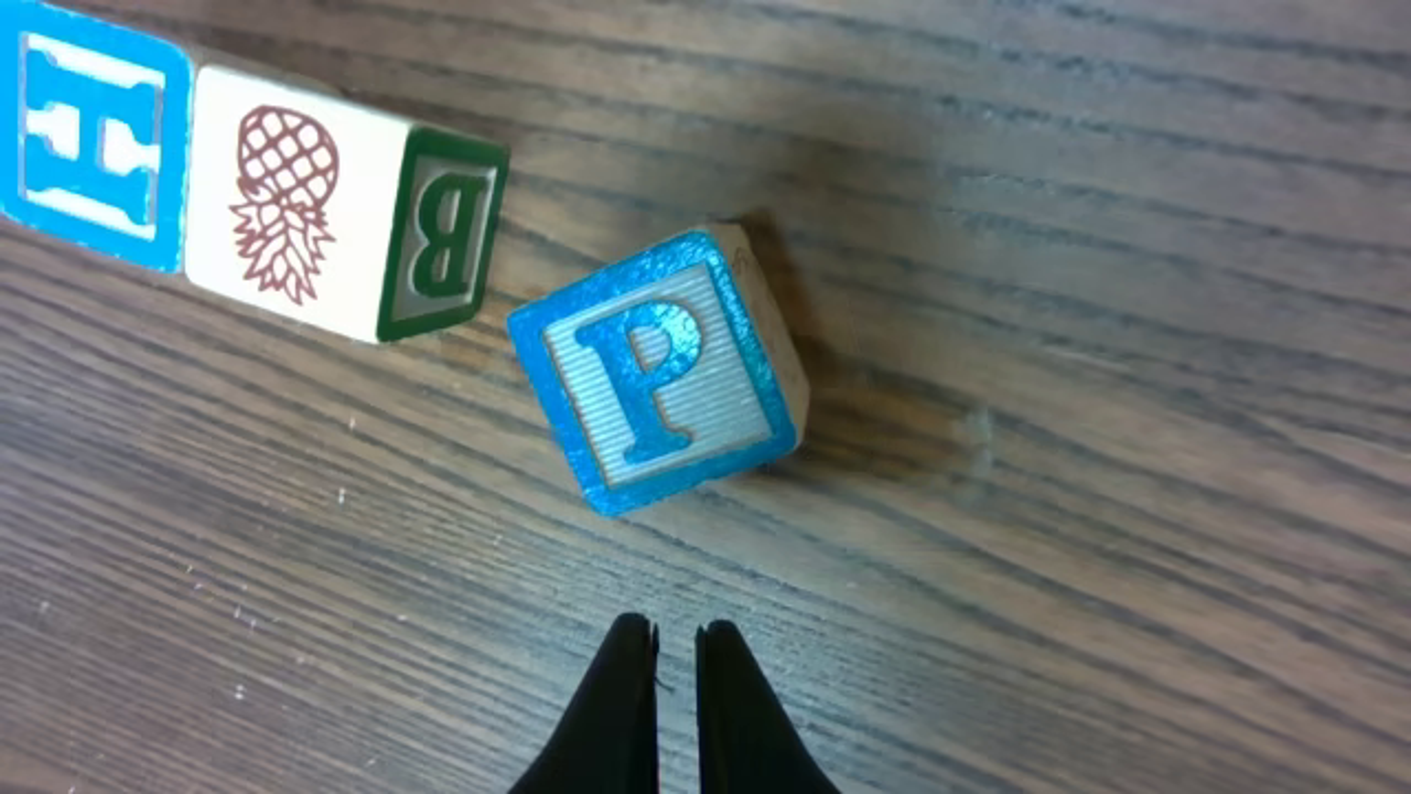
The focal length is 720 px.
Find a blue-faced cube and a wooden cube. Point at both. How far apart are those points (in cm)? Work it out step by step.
Blue-faced cube: at (658, 356), depth ≈ 8.9 cm
Wooden cube: at (345, 197), depth ≈ 9.2 cm
Gap across the image ≈ 4.6 cm
Depth gap = 9.2 - 8.9 = 0.3 cm
Total distance = √(gap across the image² + depth gap²) = √(4.6² + 0.3²) = 4.6 cm
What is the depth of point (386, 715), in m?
0.149
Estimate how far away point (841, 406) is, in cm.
11.6
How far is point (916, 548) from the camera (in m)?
0.119
